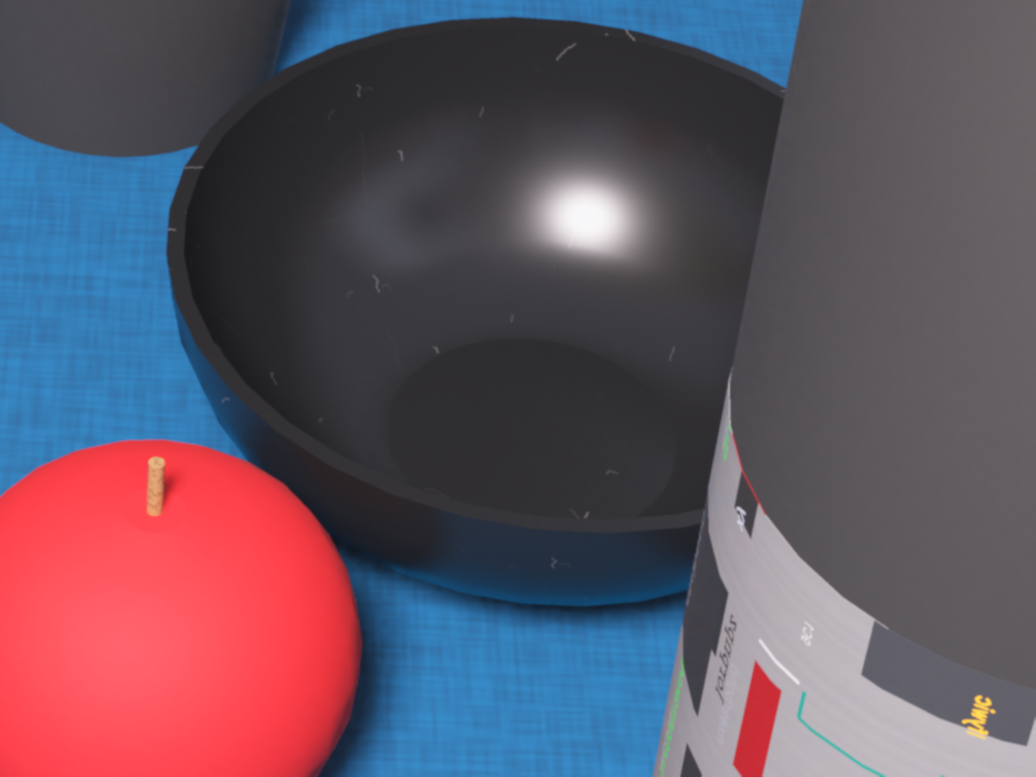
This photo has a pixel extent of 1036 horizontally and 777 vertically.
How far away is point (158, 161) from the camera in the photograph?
692mm

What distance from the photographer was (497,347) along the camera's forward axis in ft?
2.151

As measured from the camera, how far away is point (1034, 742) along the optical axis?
1.320ft

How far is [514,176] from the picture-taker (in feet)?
2.190

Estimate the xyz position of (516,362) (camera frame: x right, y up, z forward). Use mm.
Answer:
(0, 5, 653)

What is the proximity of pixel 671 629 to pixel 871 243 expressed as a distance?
0.244m

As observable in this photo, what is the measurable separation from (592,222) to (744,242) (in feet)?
0.099

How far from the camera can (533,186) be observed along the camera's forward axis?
668mm

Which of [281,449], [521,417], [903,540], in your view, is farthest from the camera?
[521,417]

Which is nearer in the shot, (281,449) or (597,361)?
(281,449)

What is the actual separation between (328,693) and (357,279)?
0.133 metres

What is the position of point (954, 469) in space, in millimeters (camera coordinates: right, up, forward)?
(48, -9, 382)

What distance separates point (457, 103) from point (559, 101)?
19 mm

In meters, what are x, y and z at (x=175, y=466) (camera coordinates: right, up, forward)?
(-0.053, -0.012, 0.544)

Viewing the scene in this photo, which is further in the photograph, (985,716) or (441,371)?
(441,371)

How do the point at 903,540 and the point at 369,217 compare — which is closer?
the point at 903,540

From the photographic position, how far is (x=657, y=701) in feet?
1.968

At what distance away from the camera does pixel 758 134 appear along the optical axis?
65.5 cm

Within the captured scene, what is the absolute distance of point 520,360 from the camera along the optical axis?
2.145ft

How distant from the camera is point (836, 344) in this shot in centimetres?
38.8

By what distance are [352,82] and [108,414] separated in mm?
77

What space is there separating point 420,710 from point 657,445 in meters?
0.077

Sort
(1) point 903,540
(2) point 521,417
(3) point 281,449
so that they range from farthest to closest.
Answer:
(2) point 521,417 > (3) point 281,449 > (1) point 903,540
